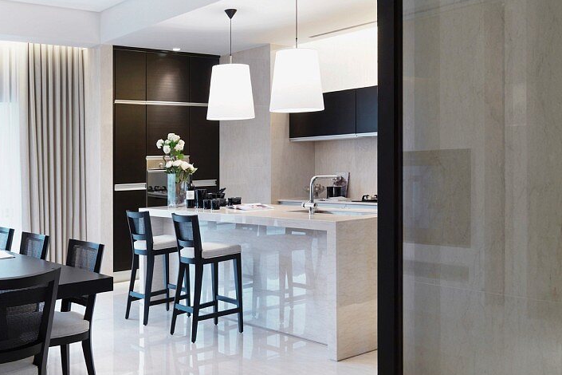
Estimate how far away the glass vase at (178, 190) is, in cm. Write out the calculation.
Edges: (174, 173), (174, 208)
Physical size ≈ 31.5 cm
Size in pixels = 208 - 173 = 35 px
Focal length ≈ 650 px
Depth = focal length * physical size / size in pixels = 650 * 31.5 / 35 = 585.0 cm
